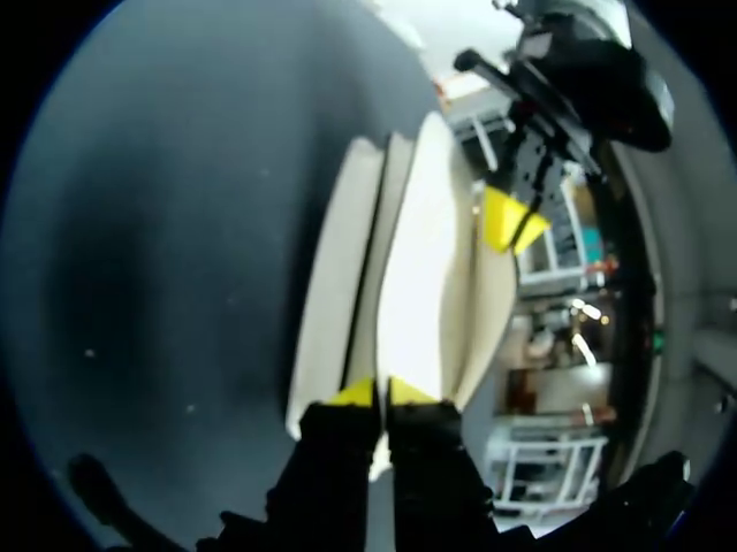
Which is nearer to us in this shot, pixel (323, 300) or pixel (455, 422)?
Pixel (455, 422)
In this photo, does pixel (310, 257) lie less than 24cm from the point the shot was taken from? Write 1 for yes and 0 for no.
1
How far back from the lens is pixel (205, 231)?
9.3cm
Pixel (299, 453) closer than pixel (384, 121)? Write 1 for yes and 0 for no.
1
